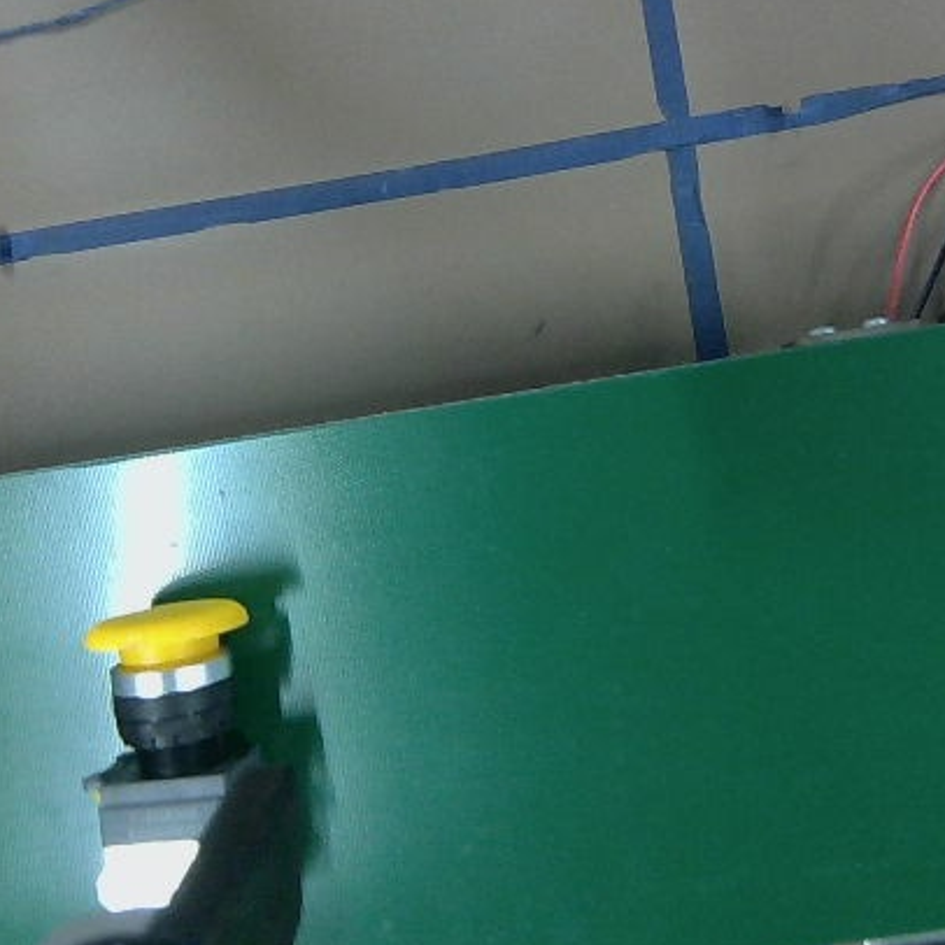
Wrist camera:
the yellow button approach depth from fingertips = 0.11 meters
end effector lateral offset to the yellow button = left: 0.11 meters
